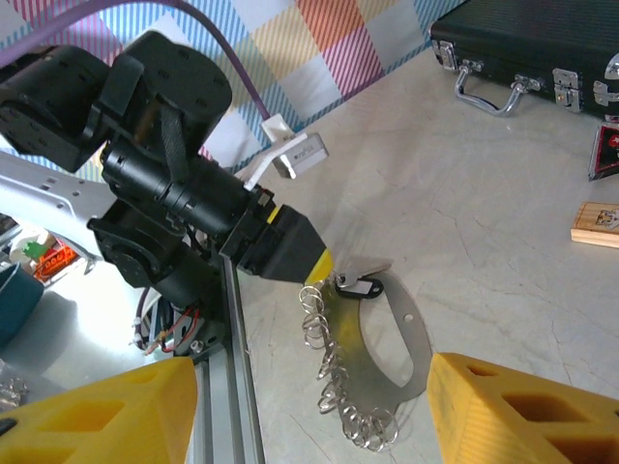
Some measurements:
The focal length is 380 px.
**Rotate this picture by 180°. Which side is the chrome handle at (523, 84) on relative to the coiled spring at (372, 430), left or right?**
left

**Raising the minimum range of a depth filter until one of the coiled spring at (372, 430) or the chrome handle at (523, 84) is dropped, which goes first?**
the coiled spring

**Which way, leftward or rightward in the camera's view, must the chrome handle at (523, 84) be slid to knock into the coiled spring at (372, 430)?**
leftward

